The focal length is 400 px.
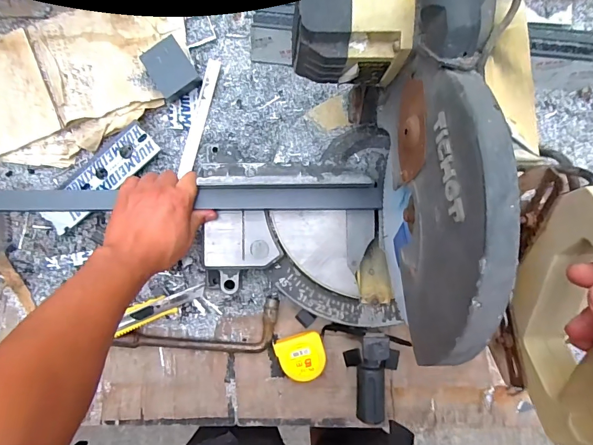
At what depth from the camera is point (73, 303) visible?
333 mm

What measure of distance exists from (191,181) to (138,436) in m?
1.13

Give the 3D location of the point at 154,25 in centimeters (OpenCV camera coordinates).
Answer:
(-22.7, -31.5, 61.4)

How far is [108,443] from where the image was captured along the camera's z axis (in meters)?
1.23

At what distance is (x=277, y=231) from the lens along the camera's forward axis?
54.6 centimetres

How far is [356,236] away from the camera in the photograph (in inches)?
21.69

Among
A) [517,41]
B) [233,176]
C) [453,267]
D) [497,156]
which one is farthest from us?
[233,176]

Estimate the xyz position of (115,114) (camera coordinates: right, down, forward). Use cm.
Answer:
(-28.8, -17.1, 60.3)

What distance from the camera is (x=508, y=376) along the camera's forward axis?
1.230 feet

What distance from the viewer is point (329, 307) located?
0.57m

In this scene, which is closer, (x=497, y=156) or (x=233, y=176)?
(x=497, y=156)

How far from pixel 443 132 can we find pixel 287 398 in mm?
468

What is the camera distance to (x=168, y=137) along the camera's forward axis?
0.62 meters

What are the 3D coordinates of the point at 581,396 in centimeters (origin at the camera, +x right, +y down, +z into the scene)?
(20.7, 12.7, 30.9)

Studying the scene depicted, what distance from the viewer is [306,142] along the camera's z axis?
0.55m

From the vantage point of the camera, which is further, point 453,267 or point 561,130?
point 561,130

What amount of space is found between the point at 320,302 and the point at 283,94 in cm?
32.0

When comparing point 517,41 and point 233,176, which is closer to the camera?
point 517,41

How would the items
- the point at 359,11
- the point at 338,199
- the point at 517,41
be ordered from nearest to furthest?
1. the point at 359,11
2. the point at 517,41
3. the point at 338,199

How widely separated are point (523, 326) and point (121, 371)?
54.1 cm

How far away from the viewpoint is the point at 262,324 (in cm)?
60.3

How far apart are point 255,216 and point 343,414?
1.103 ft

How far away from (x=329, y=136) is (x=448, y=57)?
0.829ft
